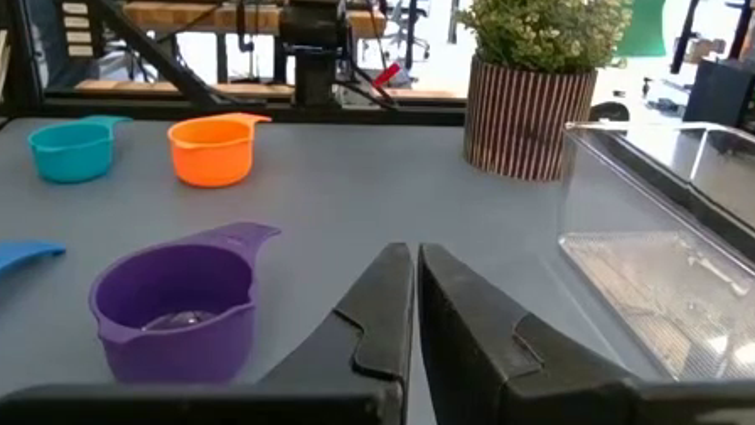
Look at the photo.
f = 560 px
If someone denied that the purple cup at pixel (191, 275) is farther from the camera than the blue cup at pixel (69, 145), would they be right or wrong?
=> right
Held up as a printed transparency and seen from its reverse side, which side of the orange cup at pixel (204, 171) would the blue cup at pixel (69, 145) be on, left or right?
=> right
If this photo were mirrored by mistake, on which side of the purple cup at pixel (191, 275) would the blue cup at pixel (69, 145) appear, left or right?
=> right
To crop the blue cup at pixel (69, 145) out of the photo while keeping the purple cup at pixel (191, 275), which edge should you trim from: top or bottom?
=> top
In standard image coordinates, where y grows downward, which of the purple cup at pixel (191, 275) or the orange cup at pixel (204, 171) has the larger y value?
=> the purple cup
